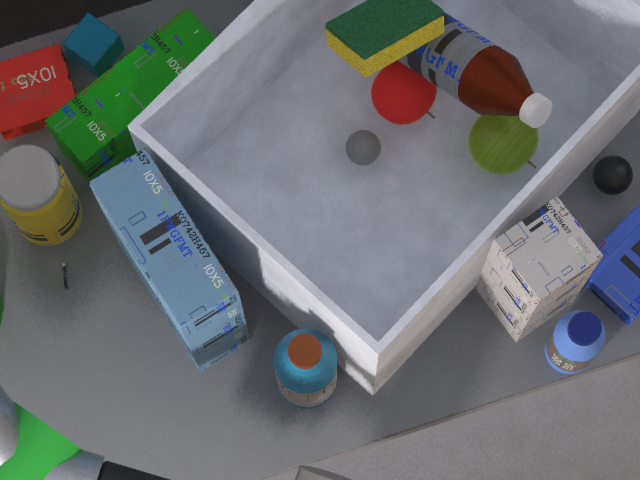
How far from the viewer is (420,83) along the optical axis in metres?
1.637

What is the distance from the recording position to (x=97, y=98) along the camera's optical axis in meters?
1.604

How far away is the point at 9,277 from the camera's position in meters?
1.658

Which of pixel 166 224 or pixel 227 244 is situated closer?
pixel 166 224

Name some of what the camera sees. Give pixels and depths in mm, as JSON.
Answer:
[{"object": "box", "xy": [620, 269], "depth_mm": 1627}]

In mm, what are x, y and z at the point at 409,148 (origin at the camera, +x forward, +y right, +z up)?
(1686, 91, 93)

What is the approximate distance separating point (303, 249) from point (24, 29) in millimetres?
614

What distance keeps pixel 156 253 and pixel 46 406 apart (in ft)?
0.891

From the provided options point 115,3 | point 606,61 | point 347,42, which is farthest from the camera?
point 115,3

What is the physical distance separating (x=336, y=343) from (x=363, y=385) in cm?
9.4

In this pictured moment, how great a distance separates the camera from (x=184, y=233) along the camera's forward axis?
144.3 cm

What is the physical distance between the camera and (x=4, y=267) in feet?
5.450

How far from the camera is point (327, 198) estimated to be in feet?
5.490

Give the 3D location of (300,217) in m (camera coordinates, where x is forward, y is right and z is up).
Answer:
(1.669, -0.020, 0.023)

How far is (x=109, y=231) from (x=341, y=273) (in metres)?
0.237

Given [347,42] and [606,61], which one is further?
[606,61]

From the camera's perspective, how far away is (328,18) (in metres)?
1.694

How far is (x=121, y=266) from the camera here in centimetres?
166.0
